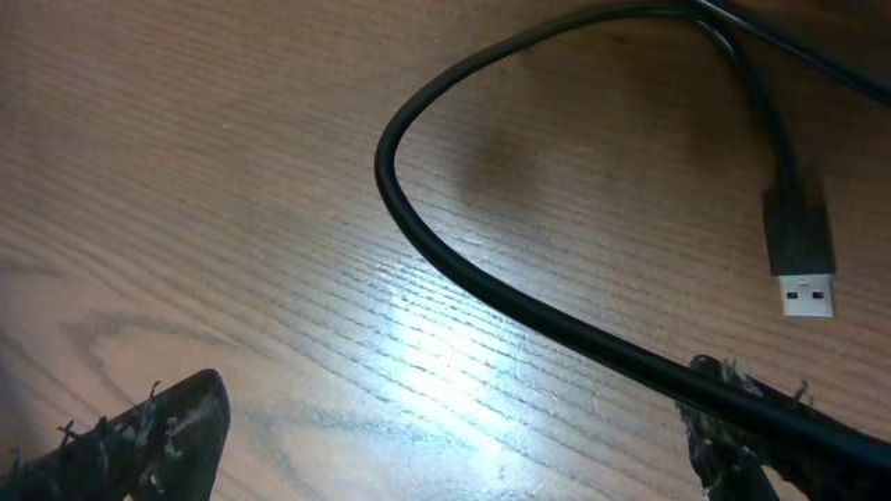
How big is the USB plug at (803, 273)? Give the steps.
Actual size ≈ 4.0 cm
Endpoints: (793, 197), (809, 317)
Apparent size = √((809 - 793)² + (317 - 197)²) = 121 px
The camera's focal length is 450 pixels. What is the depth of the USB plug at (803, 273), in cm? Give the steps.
Distance = focal length × actual size / apparent size = 450 × 4.0 / 121 = 14.9 cm
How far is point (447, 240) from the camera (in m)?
0.174
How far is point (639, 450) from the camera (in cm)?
17.0
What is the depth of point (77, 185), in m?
0.219
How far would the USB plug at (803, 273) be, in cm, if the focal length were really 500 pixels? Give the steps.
Distance = focal length × actual size / apparent size = 500 × 4.0 / 121 = 16.5 cm
